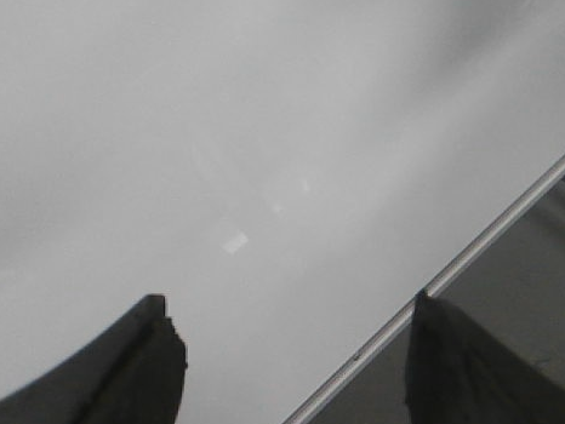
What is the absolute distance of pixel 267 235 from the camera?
0.368 metres

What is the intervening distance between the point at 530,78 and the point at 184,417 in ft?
1.130

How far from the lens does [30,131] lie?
279 mm

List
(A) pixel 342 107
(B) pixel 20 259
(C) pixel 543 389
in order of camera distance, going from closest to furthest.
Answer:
1. (C) pixel 543 389
2. (B) pixel 20 259
3. (A) pixel 342 107

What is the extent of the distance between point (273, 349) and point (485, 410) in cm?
32.7

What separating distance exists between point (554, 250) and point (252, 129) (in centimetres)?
106.6

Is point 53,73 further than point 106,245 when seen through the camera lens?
No

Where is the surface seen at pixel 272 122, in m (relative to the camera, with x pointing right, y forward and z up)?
(-0.006, 0.343, 0.052)

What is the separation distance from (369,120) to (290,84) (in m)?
0.065

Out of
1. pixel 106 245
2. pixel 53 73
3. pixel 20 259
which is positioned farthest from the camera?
pixel 106 245

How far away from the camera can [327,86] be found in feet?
1.158

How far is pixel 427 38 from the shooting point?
1.241 ft

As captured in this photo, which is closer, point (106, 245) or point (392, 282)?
point (106, 245)

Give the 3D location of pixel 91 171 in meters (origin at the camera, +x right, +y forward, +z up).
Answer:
(-0.095, 0.300, 0.020)

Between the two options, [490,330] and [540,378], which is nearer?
[540,378]

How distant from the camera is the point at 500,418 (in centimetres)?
8.1

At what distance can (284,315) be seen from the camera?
1.304ft

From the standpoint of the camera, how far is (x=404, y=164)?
40.8 cm

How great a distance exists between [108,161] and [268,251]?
11.7 cm

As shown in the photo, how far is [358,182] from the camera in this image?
39.1cm

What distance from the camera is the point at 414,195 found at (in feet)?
1.390

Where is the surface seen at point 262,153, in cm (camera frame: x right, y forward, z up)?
(-1.2, 34.7, 3.4)

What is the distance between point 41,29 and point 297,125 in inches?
5.77
